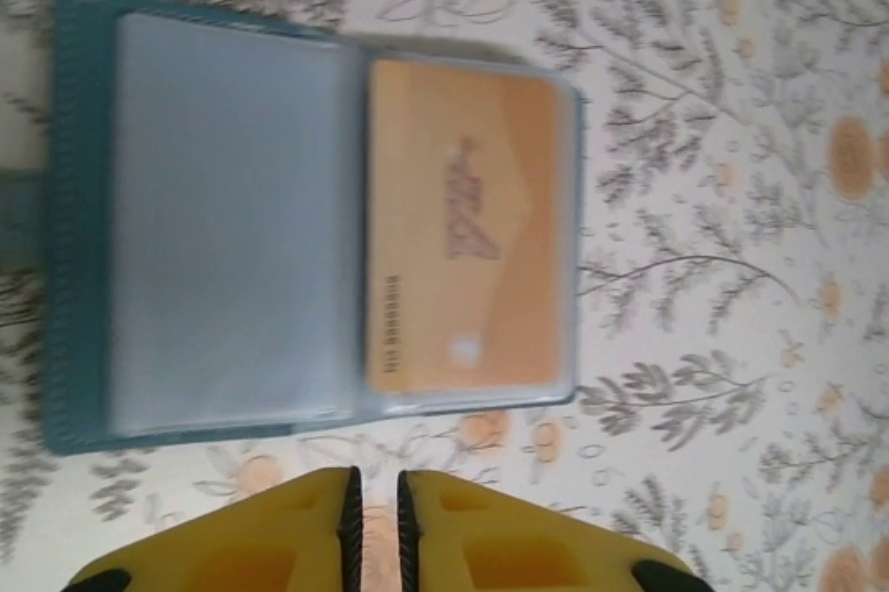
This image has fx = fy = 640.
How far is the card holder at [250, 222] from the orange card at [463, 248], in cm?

roughly 5.7 cm

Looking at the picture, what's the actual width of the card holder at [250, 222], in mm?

roughly 139 mm

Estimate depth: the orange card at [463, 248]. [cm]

roughly 17.2 cm

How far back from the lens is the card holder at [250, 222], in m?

roughly 0.152 m

